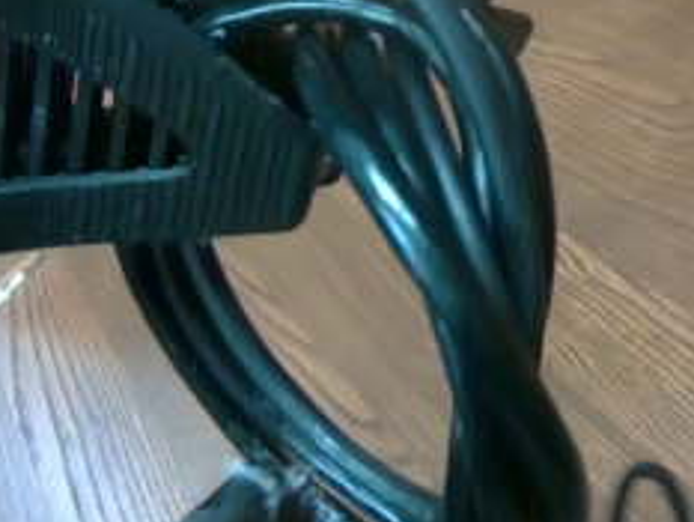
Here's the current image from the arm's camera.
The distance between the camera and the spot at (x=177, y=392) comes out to 75.5 cm.
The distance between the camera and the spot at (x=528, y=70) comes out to 71.6 cm.
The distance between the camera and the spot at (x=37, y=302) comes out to 94.7 cm.
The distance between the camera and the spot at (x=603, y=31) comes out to 69.1 cm.
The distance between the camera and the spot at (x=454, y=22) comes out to 9.7 cm.
